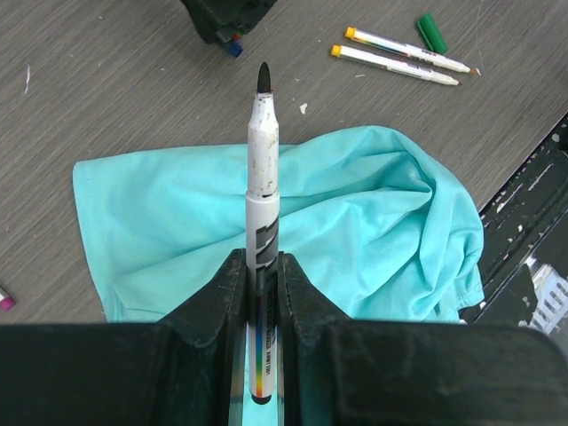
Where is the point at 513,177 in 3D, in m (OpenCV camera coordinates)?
(0.227, -0.035, 0.390)

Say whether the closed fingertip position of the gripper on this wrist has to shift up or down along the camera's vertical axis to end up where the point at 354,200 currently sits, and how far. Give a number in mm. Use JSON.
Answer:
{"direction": "up", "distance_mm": 29}

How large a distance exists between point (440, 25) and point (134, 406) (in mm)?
443

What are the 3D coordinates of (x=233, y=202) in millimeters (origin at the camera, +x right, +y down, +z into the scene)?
(-43, -9, 327)

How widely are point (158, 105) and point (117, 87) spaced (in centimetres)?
3.8

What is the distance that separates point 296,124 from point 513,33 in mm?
249

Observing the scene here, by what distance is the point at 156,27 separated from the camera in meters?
0.34

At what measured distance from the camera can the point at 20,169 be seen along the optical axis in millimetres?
309

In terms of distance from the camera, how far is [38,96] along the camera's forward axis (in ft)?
1.03

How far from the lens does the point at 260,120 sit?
0.309ft

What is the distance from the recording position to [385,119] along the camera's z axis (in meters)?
0.37

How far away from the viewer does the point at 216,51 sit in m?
0.34

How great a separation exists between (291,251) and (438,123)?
7.80 inches

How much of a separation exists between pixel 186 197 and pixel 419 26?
0.914ft

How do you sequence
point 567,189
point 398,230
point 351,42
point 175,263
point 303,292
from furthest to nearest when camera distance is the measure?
point 567,189 > point 351,42 > point 398,230 > point 175,263 > point 303,292

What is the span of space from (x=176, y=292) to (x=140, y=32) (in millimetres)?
230

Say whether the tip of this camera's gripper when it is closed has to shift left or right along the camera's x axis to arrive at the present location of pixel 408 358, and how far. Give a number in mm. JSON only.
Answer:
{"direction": "right", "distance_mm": 21}

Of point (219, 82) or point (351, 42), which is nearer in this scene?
point (219, 82)

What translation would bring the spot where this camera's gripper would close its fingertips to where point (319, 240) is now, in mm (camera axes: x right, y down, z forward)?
(39, 4, 167)

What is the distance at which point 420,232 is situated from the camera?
1.075ft

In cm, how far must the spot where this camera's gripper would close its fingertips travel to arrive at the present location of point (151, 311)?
17.1

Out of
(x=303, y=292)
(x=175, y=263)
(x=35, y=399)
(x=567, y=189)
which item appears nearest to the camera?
(x=35, y=399)

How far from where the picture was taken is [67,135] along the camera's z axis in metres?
0.32

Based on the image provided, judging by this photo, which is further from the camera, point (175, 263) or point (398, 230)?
point (398, 230)

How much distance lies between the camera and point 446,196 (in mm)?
315

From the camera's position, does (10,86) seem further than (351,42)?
No

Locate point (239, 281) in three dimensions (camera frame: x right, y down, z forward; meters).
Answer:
(-0.013, 0.019, 0.108)
